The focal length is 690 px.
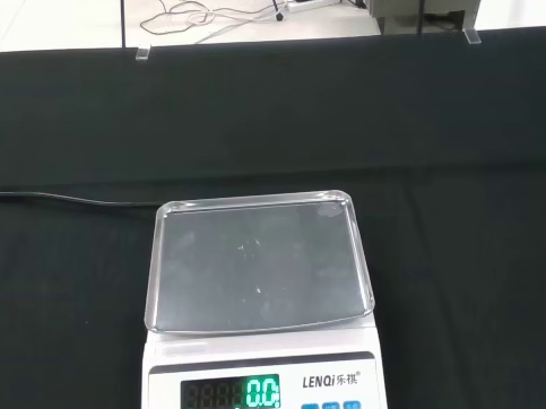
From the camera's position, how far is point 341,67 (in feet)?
3.285

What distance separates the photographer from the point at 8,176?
825 millimetres

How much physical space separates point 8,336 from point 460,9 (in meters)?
1.968

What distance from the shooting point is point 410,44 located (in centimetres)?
105.0

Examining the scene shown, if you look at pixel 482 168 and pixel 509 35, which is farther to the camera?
pixel 509 35

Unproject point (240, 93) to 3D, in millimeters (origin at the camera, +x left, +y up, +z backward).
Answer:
(45, 154, -954)

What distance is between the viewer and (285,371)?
542mm

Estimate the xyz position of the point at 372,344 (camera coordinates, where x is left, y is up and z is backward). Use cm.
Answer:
(-7.9, -11.1, -54.8)

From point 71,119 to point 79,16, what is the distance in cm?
197.9

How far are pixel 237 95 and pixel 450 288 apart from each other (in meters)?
0.428

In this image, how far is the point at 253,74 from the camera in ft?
3.259

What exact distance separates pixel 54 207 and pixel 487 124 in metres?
0.537

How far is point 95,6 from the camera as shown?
2.797 metres

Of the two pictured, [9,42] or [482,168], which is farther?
[9,42]

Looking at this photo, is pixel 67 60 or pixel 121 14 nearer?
pixel 67 60

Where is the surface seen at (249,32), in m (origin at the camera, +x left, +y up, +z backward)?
(0.089, 0.650, -2.604)

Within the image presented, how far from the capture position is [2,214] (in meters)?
0.774

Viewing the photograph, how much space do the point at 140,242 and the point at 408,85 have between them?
449mm

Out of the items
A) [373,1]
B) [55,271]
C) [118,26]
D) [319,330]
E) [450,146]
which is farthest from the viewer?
[118,26]

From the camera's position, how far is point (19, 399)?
59.2 cm

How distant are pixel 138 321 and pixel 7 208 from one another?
237 millimetres

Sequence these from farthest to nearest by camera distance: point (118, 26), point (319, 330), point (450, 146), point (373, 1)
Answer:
point (118, 26) > point (373, 1) > point (450, 146) > point (319, 330)

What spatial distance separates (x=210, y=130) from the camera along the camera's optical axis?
0.887 m
